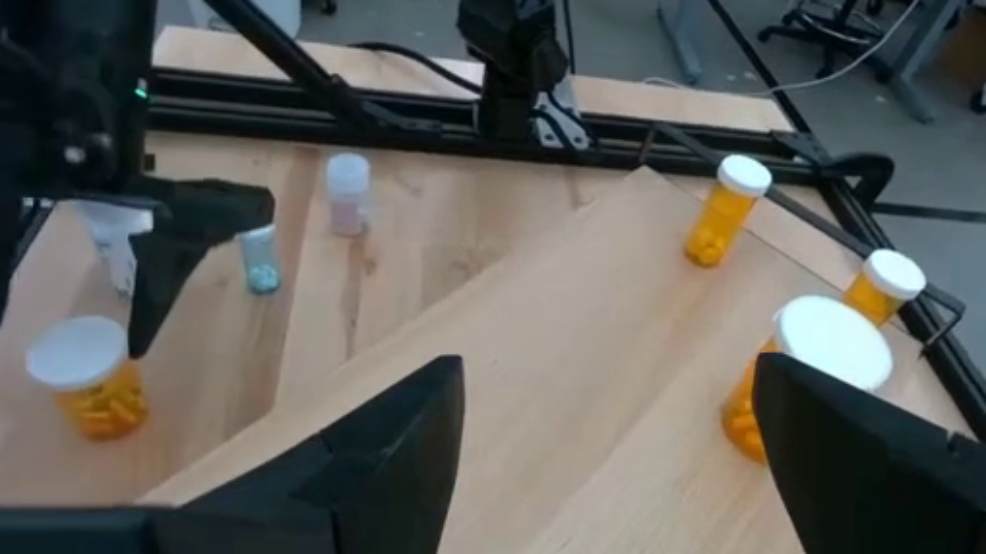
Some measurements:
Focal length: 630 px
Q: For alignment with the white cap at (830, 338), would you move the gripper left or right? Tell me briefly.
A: The white cap at (830, 338)? right.
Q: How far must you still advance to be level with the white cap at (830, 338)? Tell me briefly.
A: Approx. 11.9 cm.
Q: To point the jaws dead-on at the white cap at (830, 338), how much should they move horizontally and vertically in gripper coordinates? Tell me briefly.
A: Move the gripper 9.8 cm right and 5.2 cm down.
